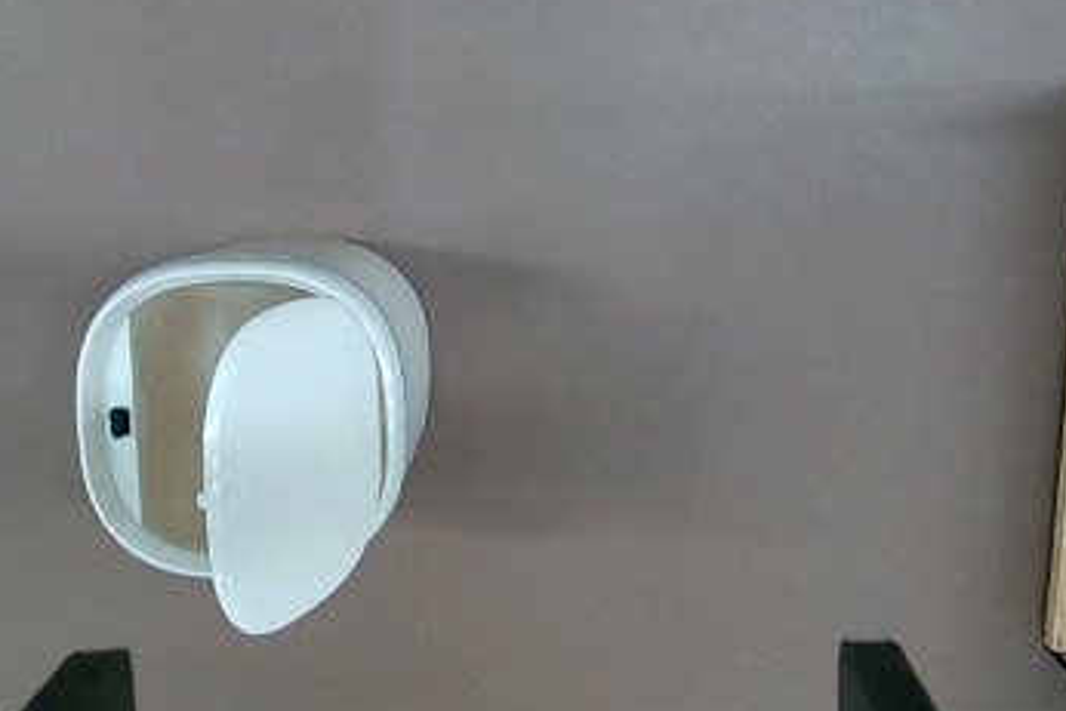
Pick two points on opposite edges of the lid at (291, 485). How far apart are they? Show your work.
True size: about 11.5 cm
Opposite edges: (291, 303), (291, 620)
Size in pixels = 620 - 303 = 317 px
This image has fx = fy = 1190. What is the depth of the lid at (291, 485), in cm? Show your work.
Distance from the camera = focal length * true size / size in pixels = 1190 * 11.5 / 317 = 43.2 cm
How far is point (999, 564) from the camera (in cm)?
61.6
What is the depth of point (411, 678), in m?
0.63
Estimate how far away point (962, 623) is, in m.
0.62
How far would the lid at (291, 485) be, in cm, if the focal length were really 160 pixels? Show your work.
Distance from the camera = focal length * true size / size in pixels = 160 * 11.5 / 317 = 5.8 cm
